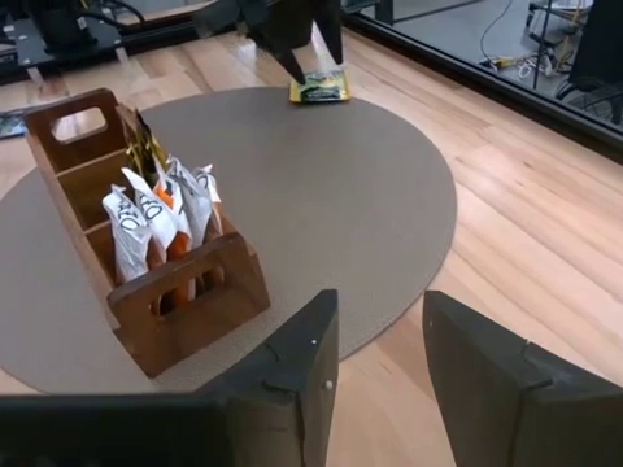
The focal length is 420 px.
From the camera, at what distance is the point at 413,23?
2989 millimetres

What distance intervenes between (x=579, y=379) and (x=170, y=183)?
0.215 m

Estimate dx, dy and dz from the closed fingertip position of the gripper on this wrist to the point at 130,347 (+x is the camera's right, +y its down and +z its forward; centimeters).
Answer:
(-11.2, 3.9, 11.7)

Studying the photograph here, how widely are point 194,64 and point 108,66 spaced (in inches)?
4.68

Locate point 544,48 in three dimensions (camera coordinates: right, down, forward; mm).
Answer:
(1419, -1128, 2455)

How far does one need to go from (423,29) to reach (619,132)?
2.938m

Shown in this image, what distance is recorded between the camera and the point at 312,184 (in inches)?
14.18

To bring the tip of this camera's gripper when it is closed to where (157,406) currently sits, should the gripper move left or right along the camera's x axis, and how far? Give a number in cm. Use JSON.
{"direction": "left", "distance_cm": 3.2}

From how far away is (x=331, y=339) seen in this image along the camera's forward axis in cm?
8.3

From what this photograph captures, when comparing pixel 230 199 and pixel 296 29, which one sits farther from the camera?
pixel 296 29

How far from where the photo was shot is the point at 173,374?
0.244 metres

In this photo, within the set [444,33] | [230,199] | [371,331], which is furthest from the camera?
[444,33]

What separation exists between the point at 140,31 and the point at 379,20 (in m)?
0.357

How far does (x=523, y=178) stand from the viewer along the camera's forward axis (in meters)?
0.341

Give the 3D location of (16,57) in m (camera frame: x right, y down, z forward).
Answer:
(-0.376, -0.225, 0.571)

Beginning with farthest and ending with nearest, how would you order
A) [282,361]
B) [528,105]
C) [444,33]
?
[444,33] > [528,105] > [282,361]

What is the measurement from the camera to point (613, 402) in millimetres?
41

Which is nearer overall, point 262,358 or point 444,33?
point 262,358

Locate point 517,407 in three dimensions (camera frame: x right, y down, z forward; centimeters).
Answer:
(3.1, 2.6, 6.0)

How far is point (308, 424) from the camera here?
0.202 ft

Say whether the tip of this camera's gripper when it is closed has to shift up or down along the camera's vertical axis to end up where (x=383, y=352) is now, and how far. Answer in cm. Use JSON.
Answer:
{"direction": "down", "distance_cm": 4.9}

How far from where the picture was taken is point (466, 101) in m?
0.442

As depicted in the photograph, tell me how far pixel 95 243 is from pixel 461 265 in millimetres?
230

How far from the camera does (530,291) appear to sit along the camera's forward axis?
259 mm

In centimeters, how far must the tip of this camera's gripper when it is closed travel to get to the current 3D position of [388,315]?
15.4

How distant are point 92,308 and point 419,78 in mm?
413

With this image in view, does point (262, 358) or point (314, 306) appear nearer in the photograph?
point (262, 358)
